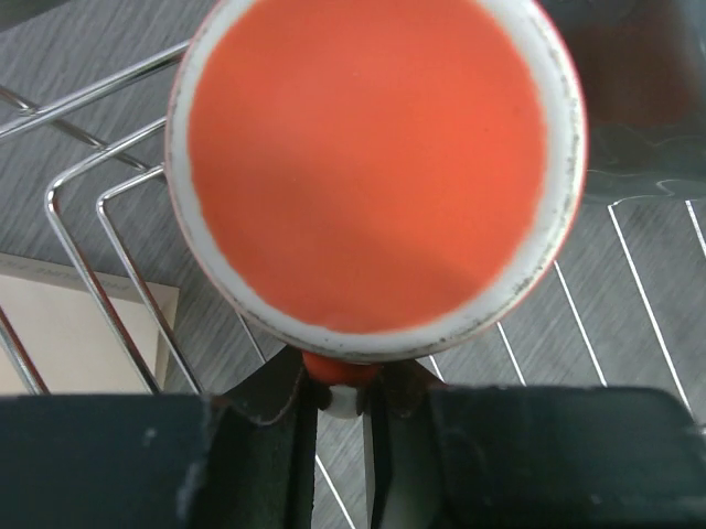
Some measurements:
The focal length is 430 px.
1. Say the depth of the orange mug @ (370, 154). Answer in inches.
Around 3.2 in
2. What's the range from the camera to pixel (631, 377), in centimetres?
Around 20.8 cm
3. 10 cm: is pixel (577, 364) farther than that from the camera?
Yes
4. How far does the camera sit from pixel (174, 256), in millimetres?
Around 184 mm
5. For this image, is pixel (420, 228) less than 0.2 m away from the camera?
Yes
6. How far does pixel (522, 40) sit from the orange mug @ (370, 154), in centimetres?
Around 3.5 cm
